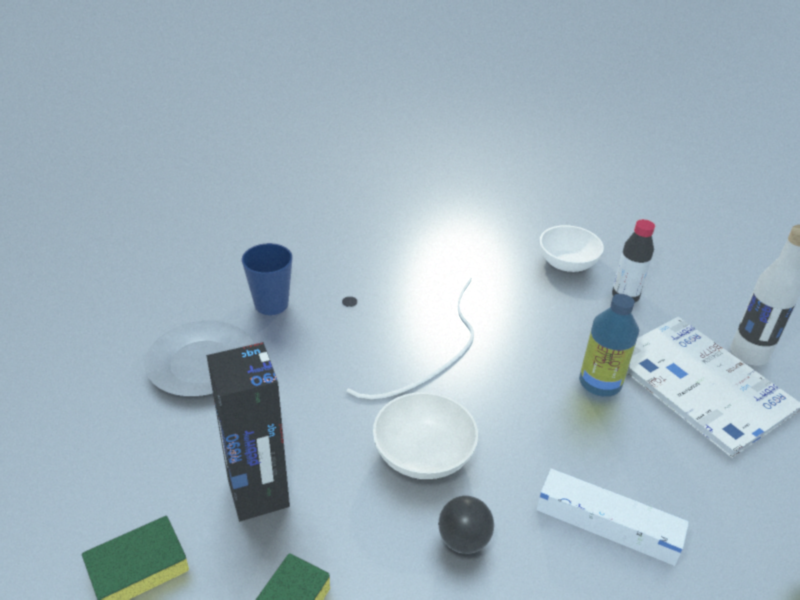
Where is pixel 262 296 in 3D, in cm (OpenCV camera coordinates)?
(-21.5, -0.5, 123.6)

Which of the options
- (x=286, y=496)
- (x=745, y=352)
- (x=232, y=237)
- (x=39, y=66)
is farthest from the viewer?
(x=39, y=66)

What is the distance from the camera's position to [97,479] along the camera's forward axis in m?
1.013

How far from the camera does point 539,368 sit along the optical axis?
119.5 cm

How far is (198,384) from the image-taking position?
1137 millimetres

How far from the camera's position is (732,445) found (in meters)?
1.073

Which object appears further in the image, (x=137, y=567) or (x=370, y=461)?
(x=370, y=461)

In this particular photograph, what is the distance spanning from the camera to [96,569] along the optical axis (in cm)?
88.3

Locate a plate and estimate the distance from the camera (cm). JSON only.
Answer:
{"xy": [187, 353], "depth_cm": 118.8}

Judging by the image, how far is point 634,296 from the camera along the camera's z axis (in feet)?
4.300

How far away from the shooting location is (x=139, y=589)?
887mm

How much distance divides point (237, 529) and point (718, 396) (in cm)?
69.7

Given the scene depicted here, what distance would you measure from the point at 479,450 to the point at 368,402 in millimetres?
174

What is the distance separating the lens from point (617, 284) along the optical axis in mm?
1313

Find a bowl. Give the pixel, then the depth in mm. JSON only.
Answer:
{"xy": [425, 435], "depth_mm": 1082}

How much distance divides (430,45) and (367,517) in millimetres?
1496

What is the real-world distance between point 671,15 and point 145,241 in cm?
175.0

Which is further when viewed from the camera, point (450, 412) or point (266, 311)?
point (266, 311)

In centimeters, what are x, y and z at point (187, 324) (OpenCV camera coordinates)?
(-32.9, 3.8, 122.3)
